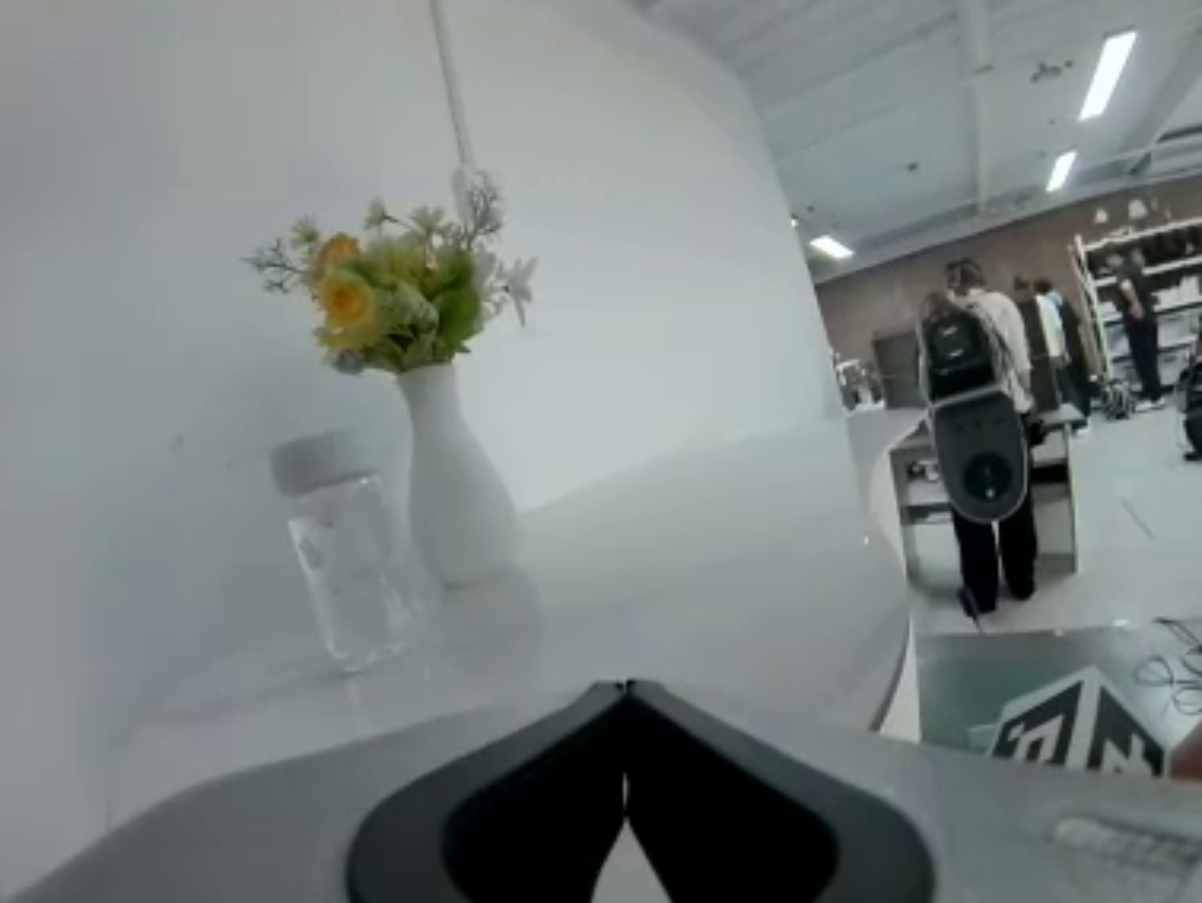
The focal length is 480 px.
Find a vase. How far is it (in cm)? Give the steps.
Location: (453, 507)
Edge pixels: (412, 483), (494, 469)
Size in pixels = sqrt((494 - 412)^2 + (483 - 469)^2) = 83 px
True size: about 7.9 cm
Depth = focal length * true size / size in pixels = 480 * 7.9 / 83 = 45.7 cm
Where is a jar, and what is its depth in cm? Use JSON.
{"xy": [338, 561], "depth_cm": 26.3}
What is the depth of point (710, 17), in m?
1.908
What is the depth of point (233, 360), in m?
0.496
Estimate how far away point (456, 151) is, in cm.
80.6
